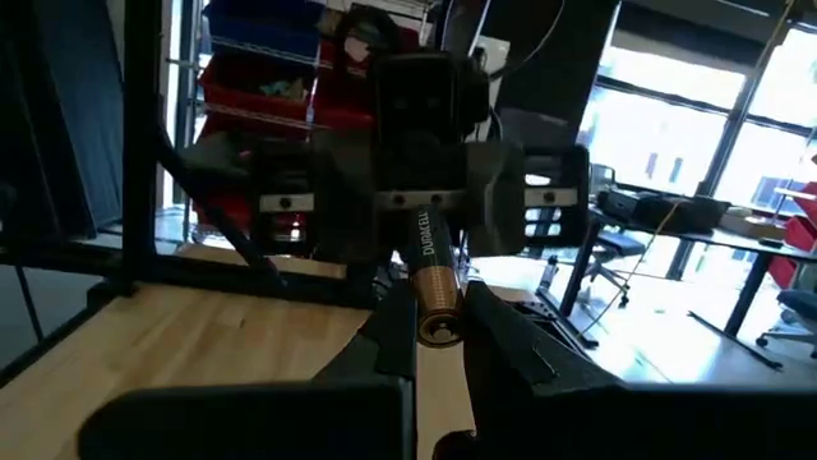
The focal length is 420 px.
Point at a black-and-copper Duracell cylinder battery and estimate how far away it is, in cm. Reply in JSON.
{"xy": [429, 256], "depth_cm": 11.0}
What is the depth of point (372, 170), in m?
0.209
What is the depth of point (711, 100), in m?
3.433
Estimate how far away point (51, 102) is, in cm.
217.7
